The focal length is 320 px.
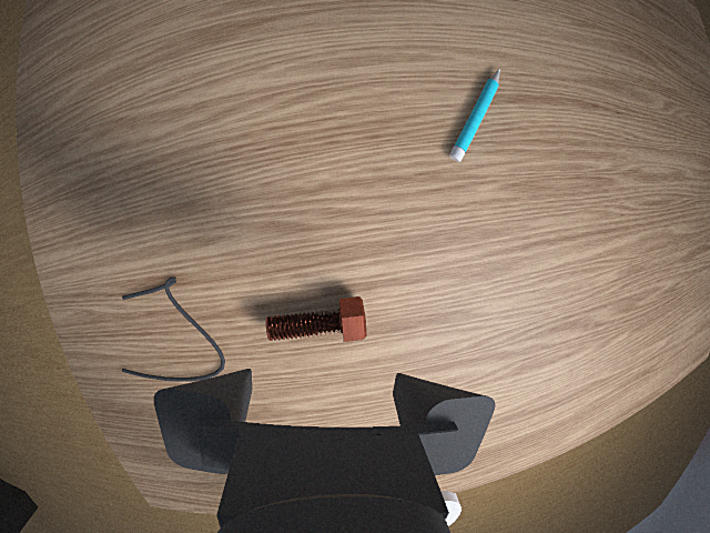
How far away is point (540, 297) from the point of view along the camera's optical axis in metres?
0.272

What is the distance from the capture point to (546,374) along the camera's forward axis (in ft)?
0.973

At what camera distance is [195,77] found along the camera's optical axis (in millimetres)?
196

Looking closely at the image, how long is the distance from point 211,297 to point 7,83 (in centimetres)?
152.5

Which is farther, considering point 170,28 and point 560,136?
point 560,136

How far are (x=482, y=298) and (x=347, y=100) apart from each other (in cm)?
19.4

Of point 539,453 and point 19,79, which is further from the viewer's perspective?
point 539,453

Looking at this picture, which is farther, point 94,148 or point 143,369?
point 143,369

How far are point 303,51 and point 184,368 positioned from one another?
0.939 feet

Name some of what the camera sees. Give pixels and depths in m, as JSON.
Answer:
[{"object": "bolt", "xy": [315, 324], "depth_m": 0.228}, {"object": "pen", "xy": [475, 118], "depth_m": 0.219}]

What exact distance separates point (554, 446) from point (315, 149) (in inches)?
18.24

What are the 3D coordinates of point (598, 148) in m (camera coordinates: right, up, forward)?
(0.250, 0.115, 0.245)

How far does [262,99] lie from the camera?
0.682 ft

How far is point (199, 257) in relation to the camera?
23.0 cm

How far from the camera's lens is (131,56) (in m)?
0.181

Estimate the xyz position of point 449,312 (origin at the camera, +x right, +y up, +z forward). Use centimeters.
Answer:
(8.1, -3.9, 26.4)

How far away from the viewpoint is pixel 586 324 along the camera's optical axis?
11.37 inches

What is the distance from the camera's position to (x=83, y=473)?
1.032m
